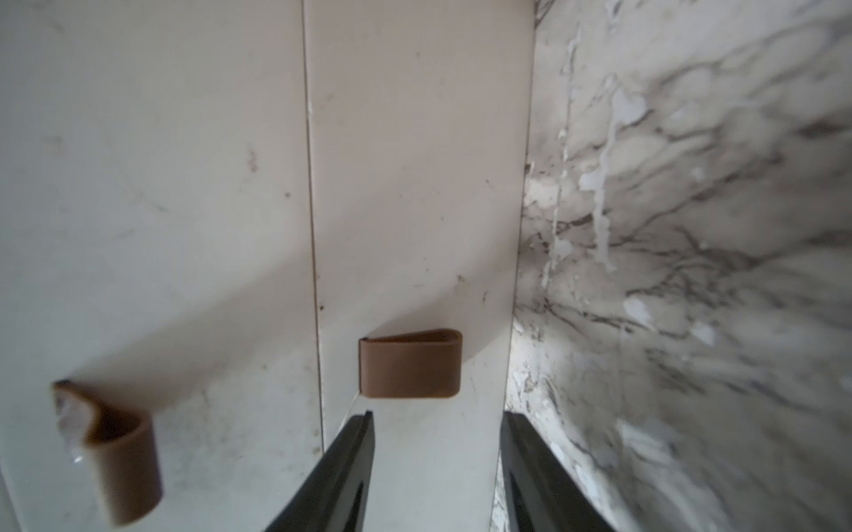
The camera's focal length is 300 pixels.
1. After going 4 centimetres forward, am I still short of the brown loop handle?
Nope.
